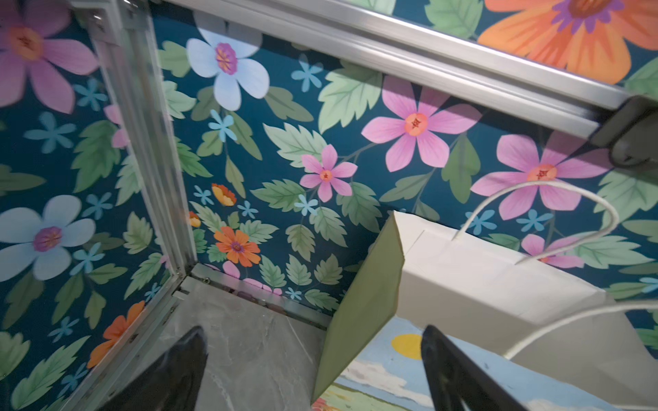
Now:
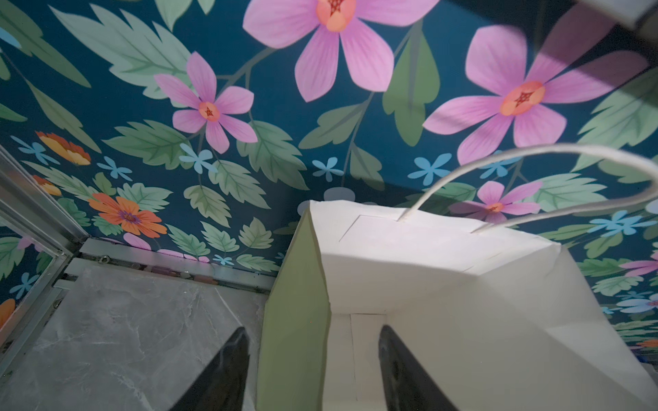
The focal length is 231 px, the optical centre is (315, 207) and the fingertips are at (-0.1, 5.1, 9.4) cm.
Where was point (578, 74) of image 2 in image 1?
[577, 160]
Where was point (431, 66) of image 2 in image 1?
[474, 154]
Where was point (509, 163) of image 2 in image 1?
[544, 219]
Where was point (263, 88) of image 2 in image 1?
[364, 163]
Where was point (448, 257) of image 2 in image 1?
[500, 293]
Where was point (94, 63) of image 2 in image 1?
[270, 148]
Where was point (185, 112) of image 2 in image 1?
[310, 175]
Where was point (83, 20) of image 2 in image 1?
[276, 129]
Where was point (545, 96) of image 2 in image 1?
[558, 173]
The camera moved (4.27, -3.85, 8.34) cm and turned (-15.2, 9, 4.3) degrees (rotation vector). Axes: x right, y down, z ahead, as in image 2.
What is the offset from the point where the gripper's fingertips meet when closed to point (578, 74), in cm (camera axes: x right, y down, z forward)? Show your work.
In image 1: (577, 160)
Lens distortion: small
Without the rotation = (577, 160) rotated by (15.2, -9, -4.3) degrees = (520, 86)
Shift in x = 520 − 578 = -58 px
Pixels from centre = 520 − 315 = 205 px
Depth = (focal length × move right − pixels from centre × move ahead) / shift = (231 × 4.27 − 205 × 8.34) / (-58) = (986.37 − 1709.7) / (-58) = -723.33 / (-58) = 12.5 cm
Right of the camera ≈ 14.3 cm
Down from the camera ≈ -6.8 cm
Offset = (right, down, depth) − fingertips = (14.3, -6.8, 12.5) − (-0.1, 5.1, 9.4) = (14.4, -11.9, 3.1) cm
If I closed now, would that point be between the fingertips? no
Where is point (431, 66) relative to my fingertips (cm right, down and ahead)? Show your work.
In image 1: (474, 154)
Lens distortion: small, but non-square pixels can throw off triangulation
Depth by eye ≈ 13.0 cm
Right of the camera ≈ 6.6 cm
Down from the camera ≈ -7.5 cm
Offset = (right, down, depth) − fingertips = (6.6, -7.5, 13.0) − (-0.1, 5.1, 9.4) = (6.7, -12.6, 3.6) cm
If I closed now, would that point be between the fingertips? no
